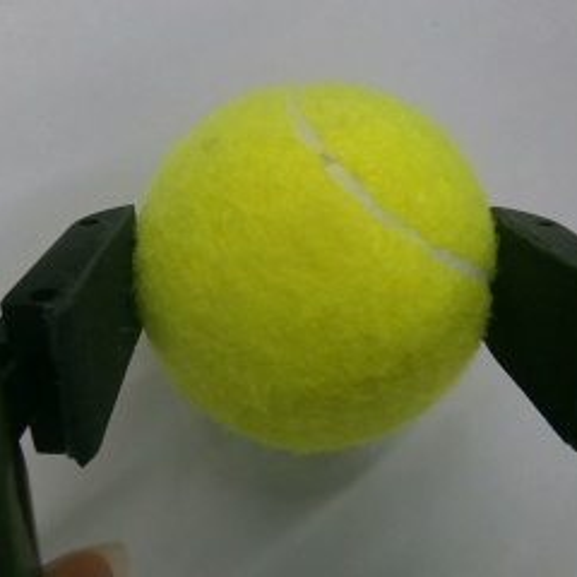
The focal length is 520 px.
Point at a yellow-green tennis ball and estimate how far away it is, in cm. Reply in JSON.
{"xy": [316, 253], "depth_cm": 8.1}
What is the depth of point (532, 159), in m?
0.164
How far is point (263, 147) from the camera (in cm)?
8.5
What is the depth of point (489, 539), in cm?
12.5
